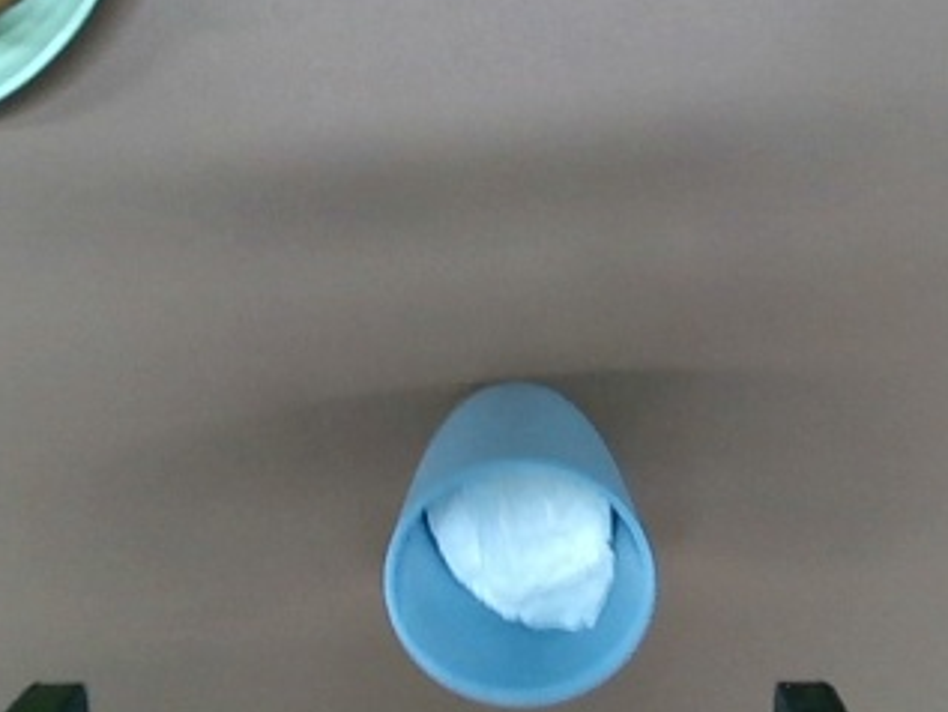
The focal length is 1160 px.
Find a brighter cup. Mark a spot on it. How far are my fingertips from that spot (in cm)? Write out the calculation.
Where the fingertips would meet: at (436, 708), depth: about 16.4 cm
Brighter cup: at (515, 429), depth: about 37.1 cm
Forward = object depth - fingertip depth = 37.1 - 16.4 = 20.7 cm
Right of the fingertips: about 1.3 cm
Down from the fingertips: about -1.1 cm
Straight-line distance = sqrt(forward^2 + right^2 + down^2) = sqrt(20.7^2 + 1.3^2 + (-1.1)^2) = 20.8 cm
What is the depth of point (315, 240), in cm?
41.7
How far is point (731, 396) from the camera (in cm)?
43.4
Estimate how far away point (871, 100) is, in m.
0.407
